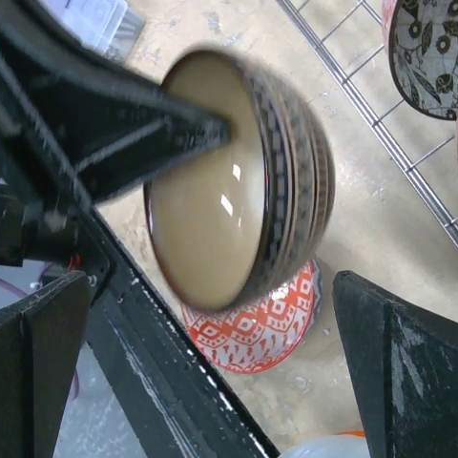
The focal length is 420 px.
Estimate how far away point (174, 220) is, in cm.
20.8
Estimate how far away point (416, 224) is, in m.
0.27
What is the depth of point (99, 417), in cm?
45.4
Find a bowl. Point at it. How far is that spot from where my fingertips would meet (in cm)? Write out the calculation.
Where the fingertips would meet: at (211, 278), depth ~ 15.0 cm
Bowl: at (271, 181), depth ~ 14.1 cm
Forward = object depth - fingertip depth = 14.1 - 15.0 = -0.9 cm
Right of the fingertips ~ 2.0 cm
Down from the fingertips ~ -3.4 cm
Straight-line distance = sqrt(forward**2 + right**2 + down**2) = sqrt((-0.9)**2 + 2.0**2 + (-3.4)**2) = 4.0 cm
